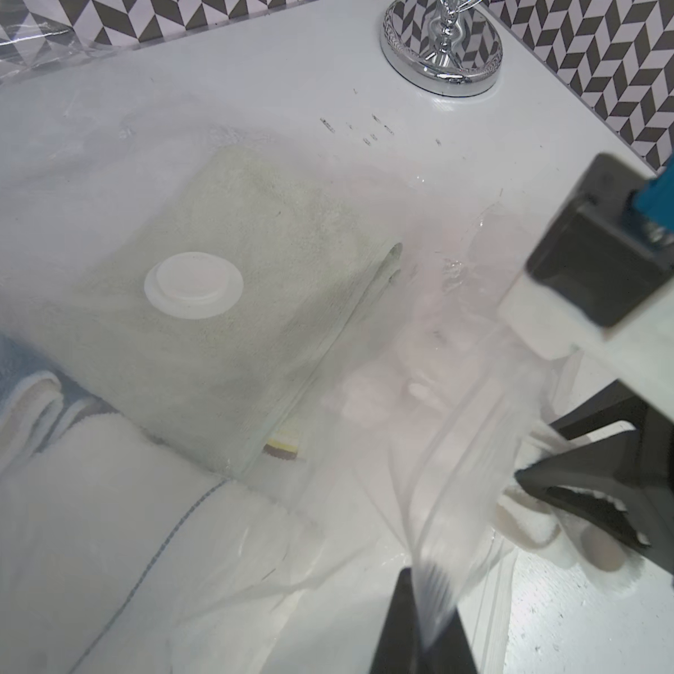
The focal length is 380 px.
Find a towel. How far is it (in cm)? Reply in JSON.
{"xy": [136, 354], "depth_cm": 26.1}
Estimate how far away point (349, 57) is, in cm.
43.2
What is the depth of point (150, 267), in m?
0.288
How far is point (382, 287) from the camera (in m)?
0.317
